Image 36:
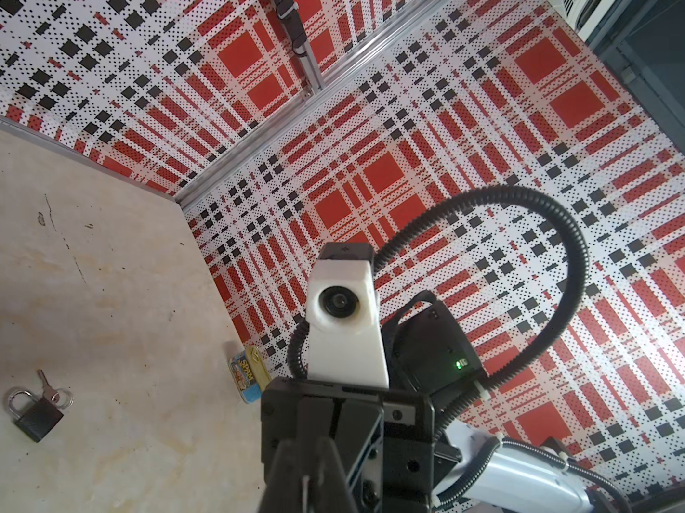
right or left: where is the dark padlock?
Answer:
left
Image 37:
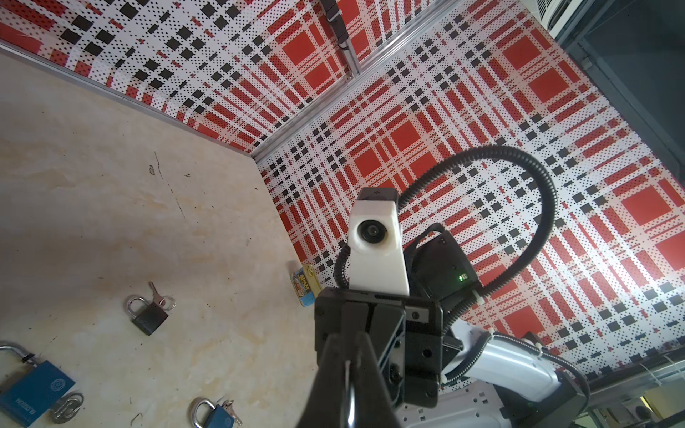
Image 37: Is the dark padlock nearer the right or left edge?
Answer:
left
